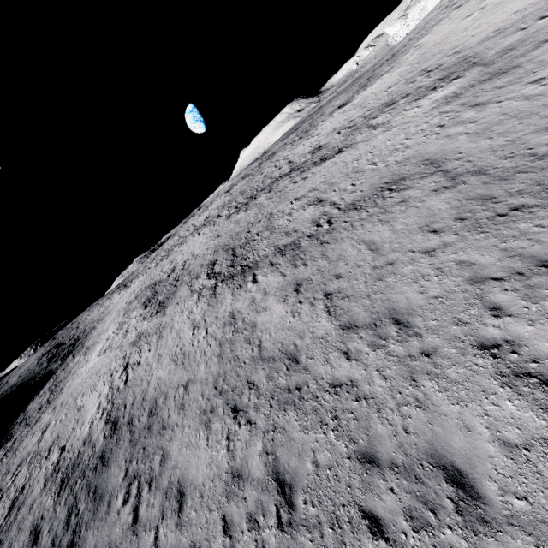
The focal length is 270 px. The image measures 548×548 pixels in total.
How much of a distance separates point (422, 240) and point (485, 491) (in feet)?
25.6

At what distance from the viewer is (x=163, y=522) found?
8758mm

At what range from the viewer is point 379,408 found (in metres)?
7.26

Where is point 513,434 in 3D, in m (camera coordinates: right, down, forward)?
(4.74, 3.18, 5.43)

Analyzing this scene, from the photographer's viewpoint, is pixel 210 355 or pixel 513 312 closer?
pixel 513 312

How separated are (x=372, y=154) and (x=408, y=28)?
211 ft

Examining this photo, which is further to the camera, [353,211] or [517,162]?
[353,211]

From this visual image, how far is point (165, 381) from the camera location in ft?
49.2

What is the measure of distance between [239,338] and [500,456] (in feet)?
33.6

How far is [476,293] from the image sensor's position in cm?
783

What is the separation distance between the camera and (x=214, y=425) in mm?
10414

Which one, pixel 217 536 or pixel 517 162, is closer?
pixel 217 536

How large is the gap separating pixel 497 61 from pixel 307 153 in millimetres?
18701

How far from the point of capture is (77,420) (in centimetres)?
1888

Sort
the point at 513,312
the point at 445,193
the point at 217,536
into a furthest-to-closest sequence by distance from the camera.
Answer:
the point at 445,193
the point at 217,536
the point at 513,312

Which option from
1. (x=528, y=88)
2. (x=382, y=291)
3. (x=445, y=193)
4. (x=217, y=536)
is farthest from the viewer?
(x=528, y=88)

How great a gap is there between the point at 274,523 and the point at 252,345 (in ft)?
21.2

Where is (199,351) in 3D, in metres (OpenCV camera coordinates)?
(-4.06, 4.25, 15.02)

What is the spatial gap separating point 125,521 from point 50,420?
20322mm

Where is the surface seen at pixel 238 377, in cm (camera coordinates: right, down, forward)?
(-150, 434, 1153)

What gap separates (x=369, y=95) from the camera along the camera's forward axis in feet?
104

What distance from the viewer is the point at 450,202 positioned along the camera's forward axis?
10969 mm

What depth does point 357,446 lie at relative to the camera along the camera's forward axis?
6.94 metres
